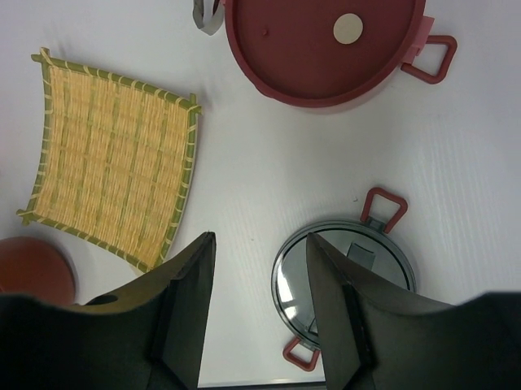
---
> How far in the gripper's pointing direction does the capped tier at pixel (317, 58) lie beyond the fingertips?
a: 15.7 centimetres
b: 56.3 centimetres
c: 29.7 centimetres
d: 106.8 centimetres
a
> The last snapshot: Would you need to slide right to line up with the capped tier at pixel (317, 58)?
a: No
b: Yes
b
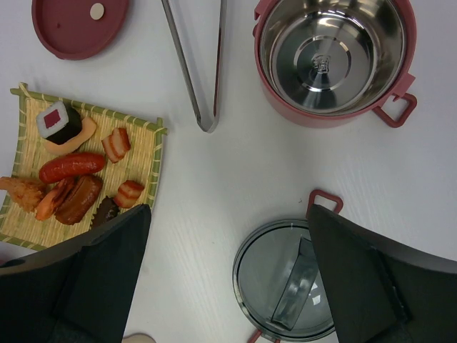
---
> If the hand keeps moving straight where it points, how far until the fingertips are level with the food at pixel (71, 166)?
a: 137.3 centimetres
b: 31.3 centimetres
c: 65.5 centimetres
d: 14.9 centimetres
d
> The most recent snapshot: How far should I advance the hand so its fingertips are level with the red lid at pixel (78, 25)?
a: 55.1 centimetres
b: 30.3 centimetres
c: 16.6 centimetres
b
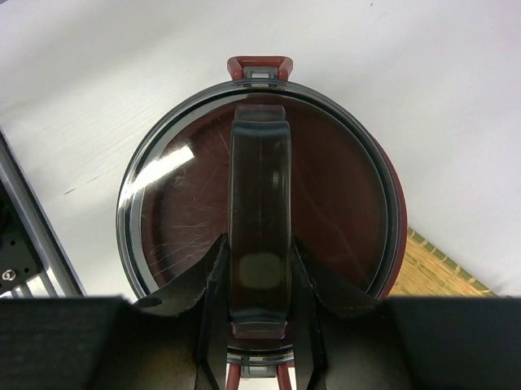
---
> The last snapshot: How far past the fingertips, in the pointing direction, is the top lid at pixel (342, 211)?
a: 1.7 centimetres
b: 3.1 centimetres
a
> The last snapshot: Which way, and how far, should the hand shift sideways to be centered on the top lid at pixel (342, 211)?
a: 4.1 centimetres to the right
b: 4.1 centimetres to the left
a
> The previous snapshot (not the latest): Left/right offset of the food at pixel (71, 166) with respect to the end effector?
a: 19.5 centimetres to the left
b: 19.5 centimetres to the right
a
